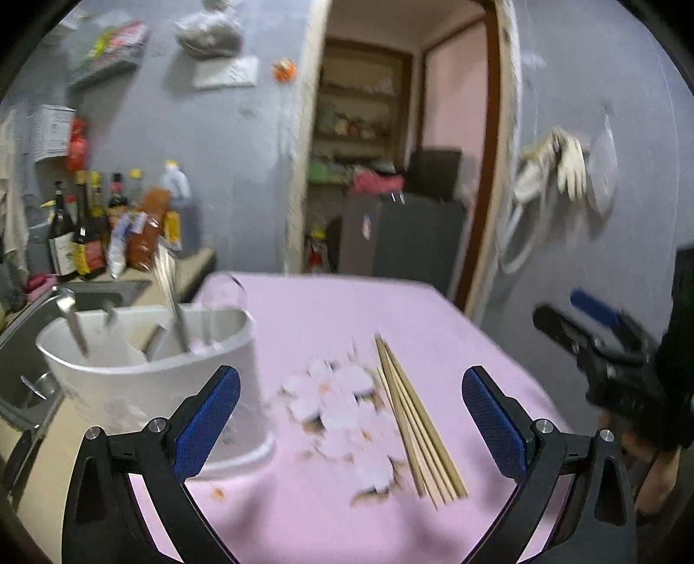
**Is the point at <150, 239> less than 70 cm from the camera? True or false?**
True.

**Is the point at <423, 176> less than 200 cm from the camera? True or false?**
True.

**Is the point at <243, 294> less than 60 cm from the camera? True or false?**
True.

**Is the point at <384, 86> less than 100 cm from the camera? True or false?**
False.

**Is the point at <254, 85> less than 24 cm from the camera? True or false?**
False.

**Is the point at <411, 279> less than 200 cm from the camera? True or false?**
True.

